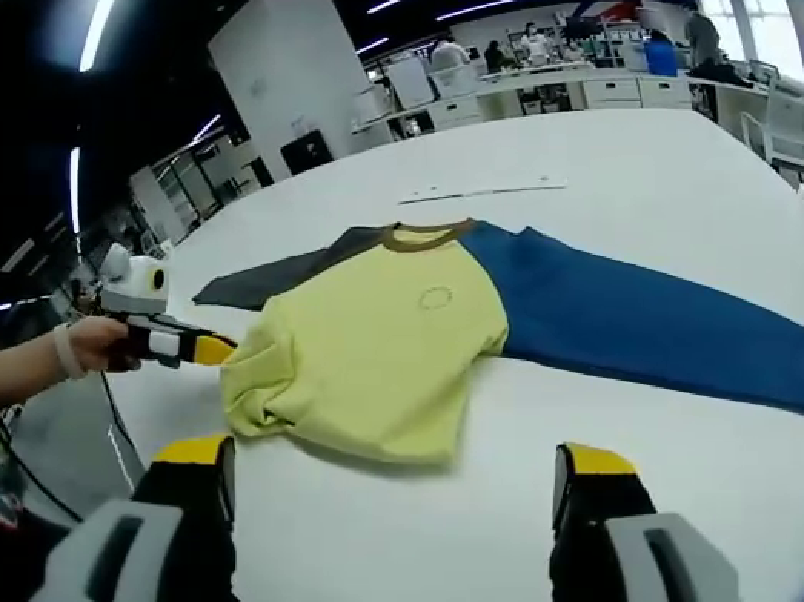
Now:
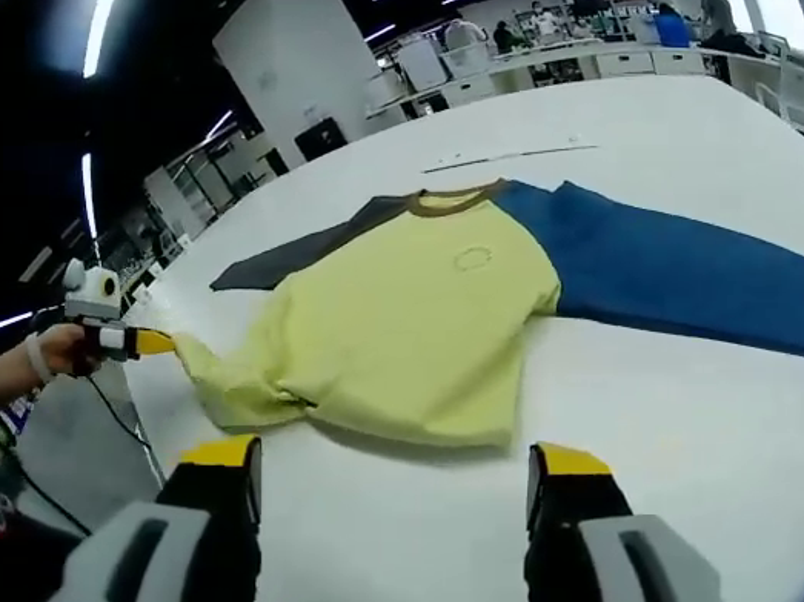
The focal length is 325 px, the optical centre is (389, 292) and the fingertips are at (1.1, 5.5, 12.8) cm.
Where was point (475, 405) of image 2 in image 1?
[425, 430]
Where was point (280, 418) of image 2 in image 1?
[262, 431]
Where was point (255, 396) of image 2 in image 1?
[245, 412]
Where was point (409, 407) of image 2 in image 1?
[371, 429]
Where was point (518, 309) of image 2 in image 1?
[468, 349]
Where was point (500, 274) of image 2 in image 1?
[457, 314]
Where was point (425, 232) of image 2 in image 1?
[395, 267]
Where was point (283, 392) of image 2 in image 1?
[267, 411]
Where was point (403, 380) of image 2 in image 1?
[366, 406]
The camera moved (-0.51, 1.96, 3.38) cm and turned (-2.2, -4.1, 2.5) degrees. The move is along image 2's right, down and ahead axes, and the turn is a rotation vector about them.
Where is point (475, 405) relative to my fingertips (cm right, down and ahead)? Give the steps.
Match in image 1: (425, 430)
Lens distortion: too large to triangulate
Depth by eye ~ 15.3 cm
Right of the camera ~ 4.4 cm
Down from the camera ~ 5.7 cm
From the fingertips = (right, down, depth) - fingertips = (4.4, 5.7, 15.3) - (1.1, 5.5, 12.8) = (3.3, 0.2, 2.5) cm
Between the fingers? no
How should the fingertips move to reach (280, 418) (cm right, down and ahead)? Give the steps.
Match in image 1: (262, 431)
Lens distortion: too large to triangulate
Depth by eye ~ 22.0 cm
Right of the camera ~ -8.1 cm
Down from the camera ~ 9.4 cm
From the fingertips = (right, down, depth) - fingertips = (-8.1, 9.4, 22.0) - (1.1, 5.5, 12.8) = (-9.2, 3.9, 9.2) cm
Between the fingers? no
